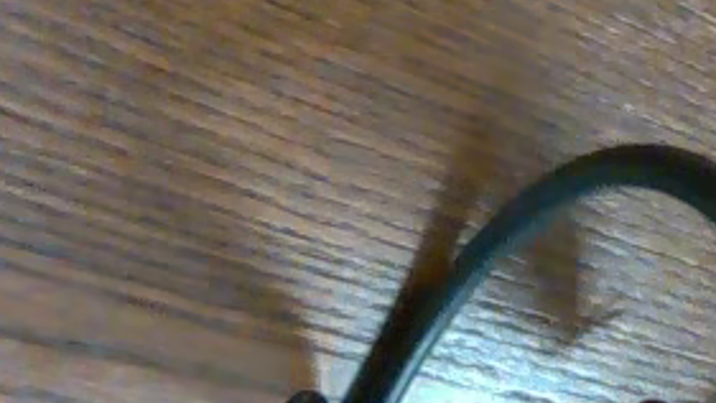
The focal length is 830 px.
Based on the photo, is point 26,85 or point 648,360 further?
point 648,360

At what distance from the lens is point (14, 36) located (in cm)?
8.3

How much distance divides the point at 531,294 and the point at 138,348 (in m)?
0.045

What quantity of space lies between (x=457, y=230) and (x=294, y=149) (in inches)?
0.83

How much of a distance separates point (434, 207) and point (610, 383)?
3.6cm

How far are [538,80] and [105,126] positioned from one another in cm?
4.5

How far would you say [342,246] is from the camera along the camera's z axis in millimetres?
96

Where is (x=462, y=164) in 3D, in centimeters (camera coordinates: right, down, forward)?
(1.2, -0.4, 9.3)

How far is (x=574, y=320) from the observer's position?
0.338 feet

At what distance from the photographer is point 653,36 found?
90mm

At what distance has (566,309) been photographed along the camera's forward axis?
10.2cm

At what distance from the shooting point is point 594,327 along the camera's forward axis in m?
0.104

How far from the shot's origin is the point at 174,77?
0.086m

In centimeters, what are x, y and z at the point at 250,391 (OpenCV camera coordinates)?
(-1.2, 2.2, 10.2)

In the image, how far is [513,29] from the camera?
88mm

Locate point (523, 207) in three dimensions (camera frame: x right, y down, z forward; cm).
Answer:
(2.0, 0.1, 9.6)

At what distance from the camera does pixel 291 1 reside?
8.4cm

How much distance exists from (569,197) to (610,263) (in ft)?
0.037

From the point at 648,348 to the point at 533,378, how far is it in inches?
0.63
